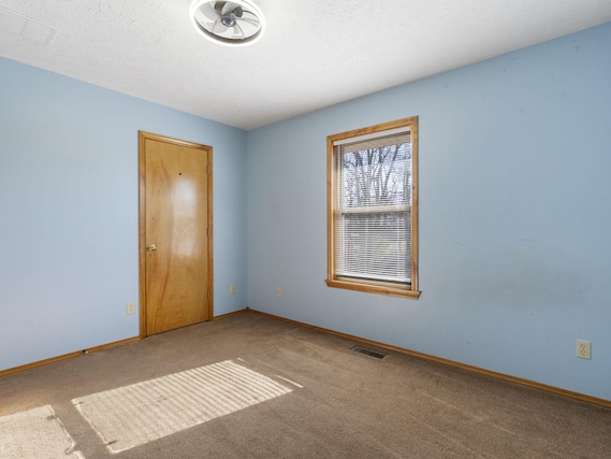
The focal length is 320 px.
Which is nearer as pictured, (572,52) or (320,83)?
(572,52)

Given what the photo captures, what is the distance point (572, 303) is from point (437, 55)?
2.13 metres

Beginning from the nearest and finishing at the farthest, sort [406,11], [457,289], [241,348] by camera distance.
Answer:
[406,11]
[457,289]
[241,348]

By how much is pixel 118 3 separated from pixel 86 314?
107 inches

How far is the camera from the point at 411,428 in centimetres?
192

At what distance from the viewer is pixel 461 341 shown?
2.73 meters

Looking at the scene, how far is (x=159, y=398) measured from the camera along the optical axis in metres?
2.34

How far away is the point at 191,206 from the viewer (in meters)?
4.10

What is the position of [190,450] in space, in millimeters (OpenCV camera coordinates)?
(-619, 1198, 1770)

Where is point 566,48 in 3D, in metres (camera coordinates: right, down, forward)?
(1.88, -1.30, 2.25)

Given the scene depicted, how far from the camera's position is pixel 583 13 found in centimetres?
201

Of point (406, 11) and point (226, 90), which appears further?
point (226, 90)

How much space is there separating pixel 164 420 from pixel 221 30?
8.43 ft

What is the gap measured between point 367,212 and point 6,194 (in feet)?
10.6

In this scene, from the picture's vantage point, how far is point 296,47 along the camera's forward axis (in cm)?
250

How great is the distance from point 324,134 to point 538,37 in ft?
6.97

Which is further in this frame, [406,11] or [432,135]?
[432,135]

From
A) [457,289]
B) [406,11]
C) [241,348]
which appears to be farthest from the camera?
[241,348]

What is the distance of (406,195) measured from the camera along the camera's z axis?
124 inches

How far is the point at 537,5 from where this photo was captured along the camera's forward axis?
1.96 meters

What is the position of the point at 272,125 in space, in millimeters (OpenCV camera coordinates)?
(-445, -1419, 4404)

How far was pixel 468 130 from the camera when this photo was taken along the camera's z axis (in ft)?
8.85

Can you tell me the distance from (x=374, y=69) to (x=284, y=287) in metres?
2.74
